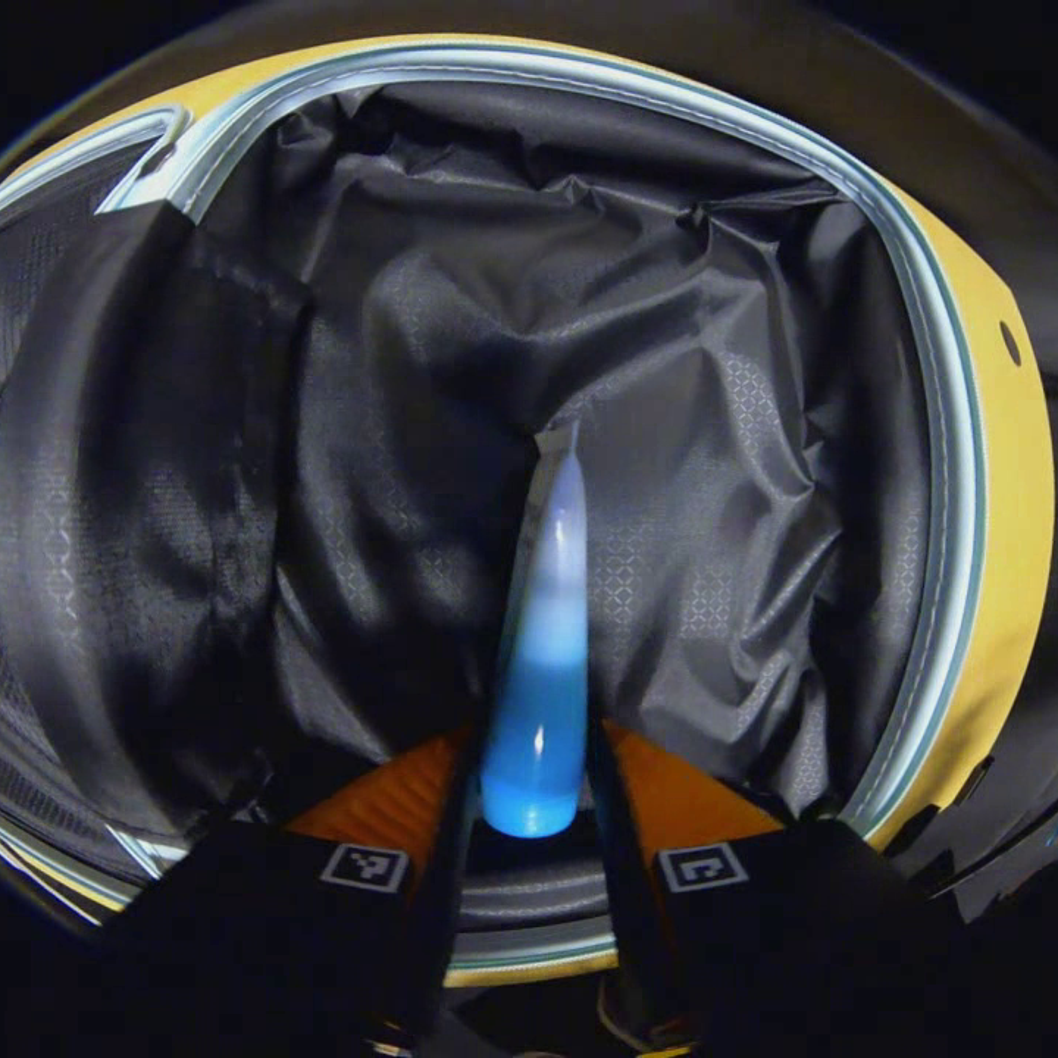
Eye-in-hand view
[request] Ignore everything else; how wide is the blue-and-white tube at x=548, y=648, in inches? Reply in plain English.
[reply] The blue-and-white tube at x=548, y=648: about 0.8 inches.
